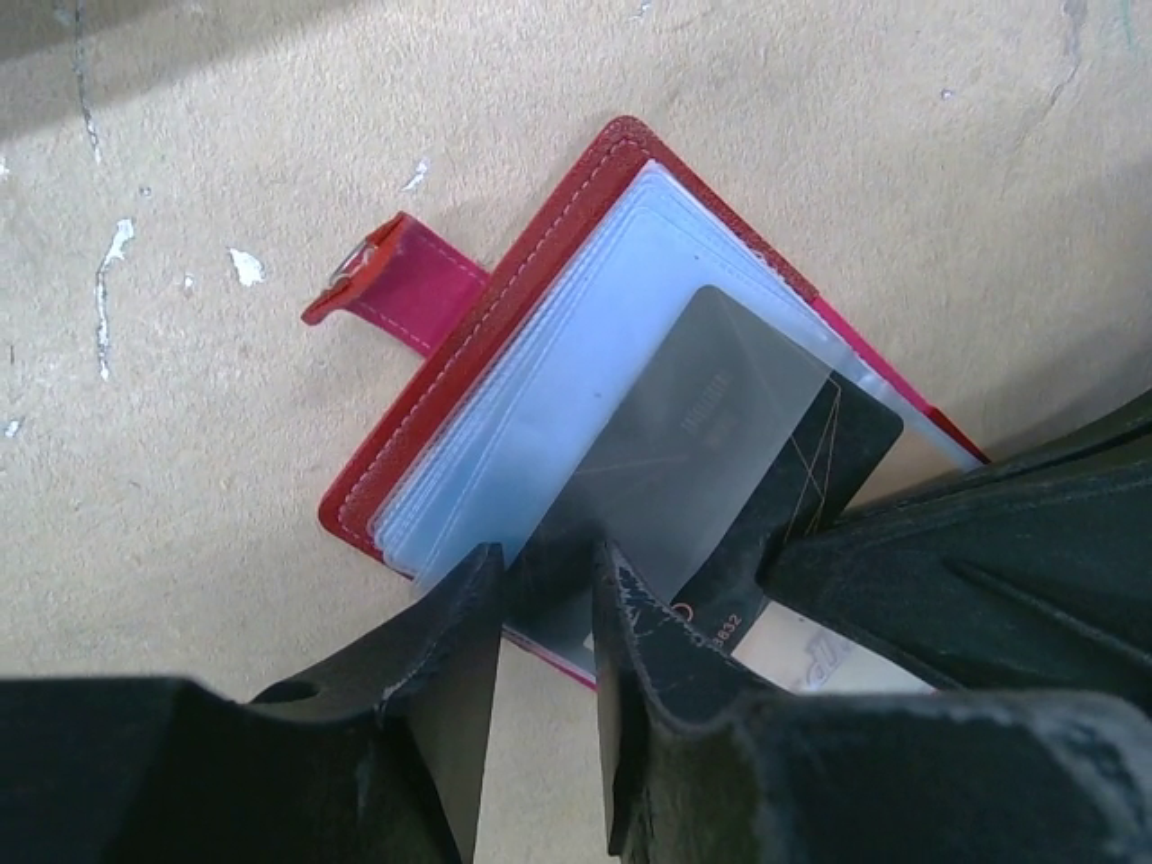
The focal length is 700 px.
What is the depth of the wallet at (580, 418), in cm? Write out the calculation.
Actual size ≈ 11.3 cm
Edge pixels: (385, 226), (761, 596)
Apparent size = sqrt((761 - 385)^2 + (596 - 226)^2) = 528 px
Distance from the camera = focal length * actual size / apparent size = 700 * 11.3 / 528 = 15.0 cm
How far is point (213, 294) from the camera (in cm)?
13.3
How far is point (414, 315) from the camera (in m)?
0.14
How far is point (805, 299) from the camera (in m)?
0.16
